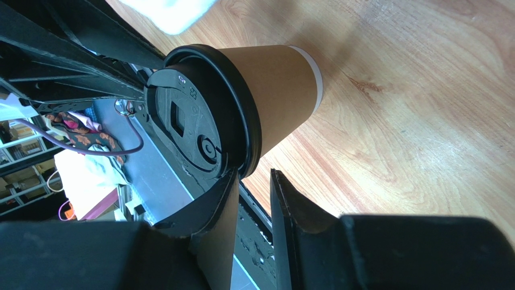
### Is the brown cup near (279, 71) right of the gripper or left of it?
right

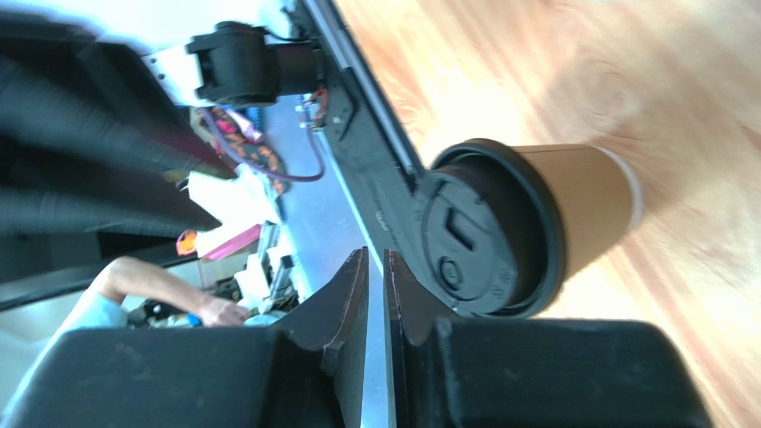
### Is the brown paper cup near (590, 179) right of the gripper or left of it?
right

